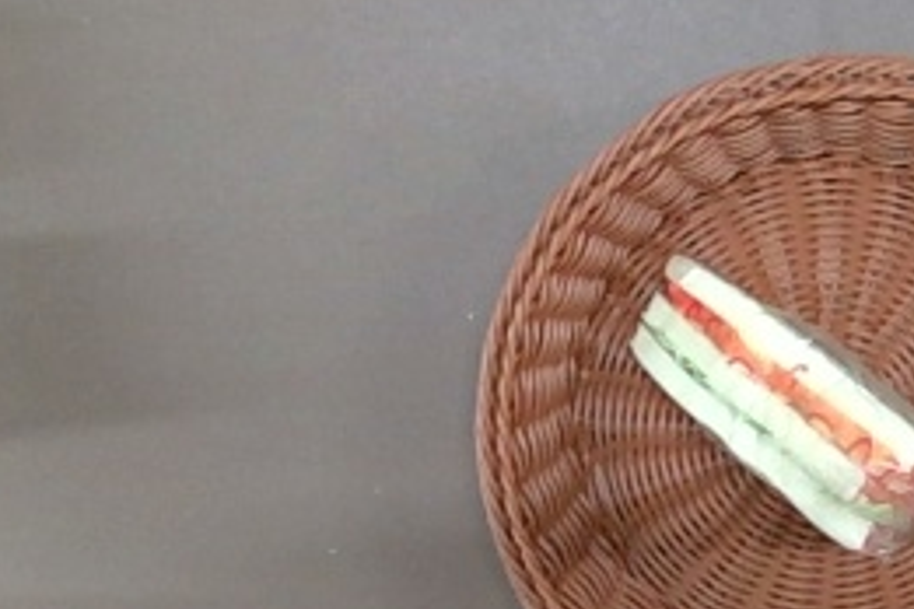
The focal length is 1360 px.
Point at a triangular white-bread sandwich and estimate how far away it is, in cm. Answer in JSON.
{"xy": [800, 397], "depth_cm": 49.6}
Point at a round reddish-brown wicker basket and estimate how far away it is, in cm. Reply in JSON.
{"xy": [590, 561], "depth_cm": 58.7}
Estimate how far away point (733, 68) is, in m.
0.574
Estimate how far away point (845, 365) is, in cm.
50.6
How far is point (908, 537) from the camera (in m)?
0.590
